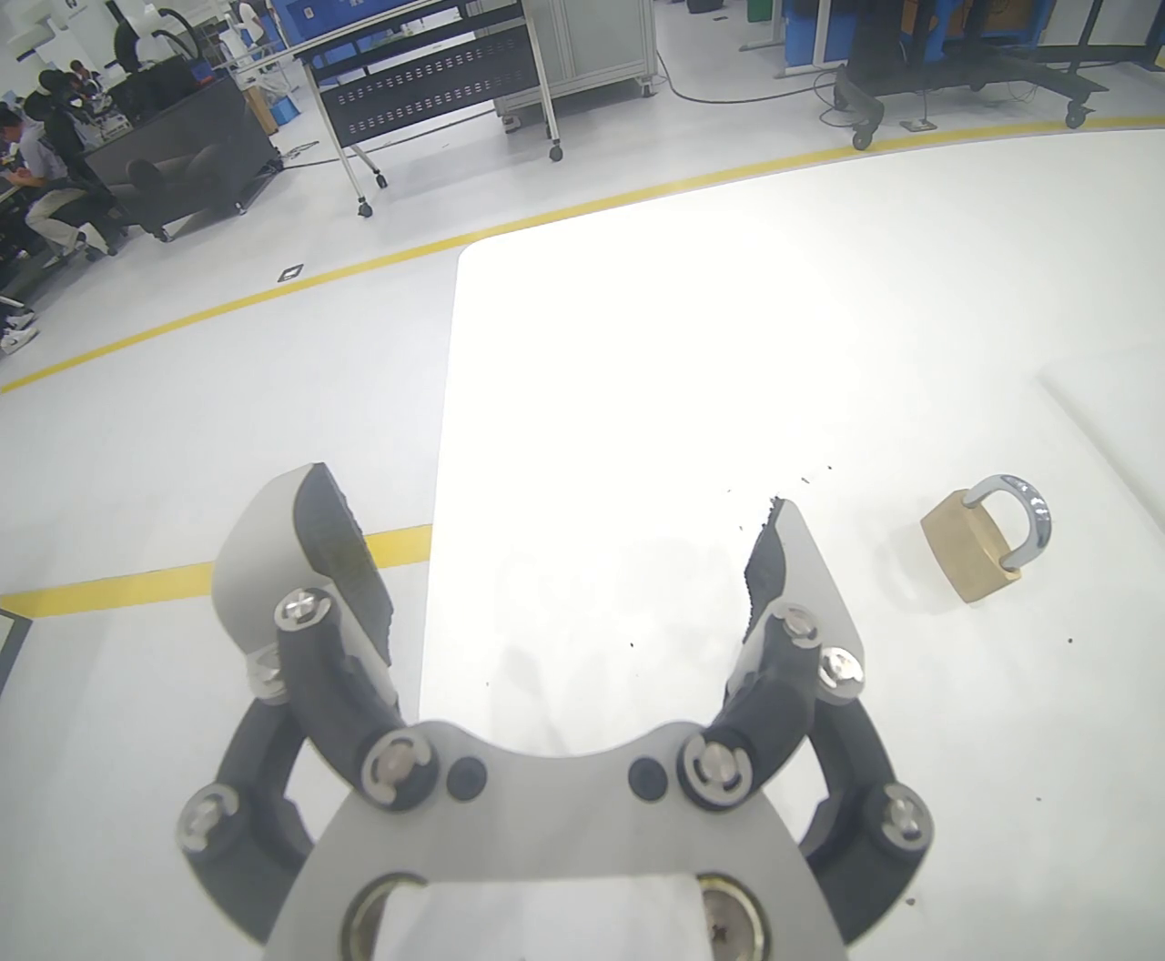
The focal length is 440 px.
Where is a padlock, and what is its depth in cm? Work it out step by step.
Location: (977, 559)
Edge pixels: (969, 490), (1016, 579)
Size in pixels = √((1016 - 969)² + (579 - 490)²) = 101 px
Real size ≈ 4.2 cm
Distance from the camera = focal length · real size / size in pixels = 440 · 4.2 / 101 = 18.3 cm
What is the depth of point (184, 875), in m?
0.857
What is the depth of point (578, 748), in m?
0.202
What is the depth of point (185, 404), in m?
1.772
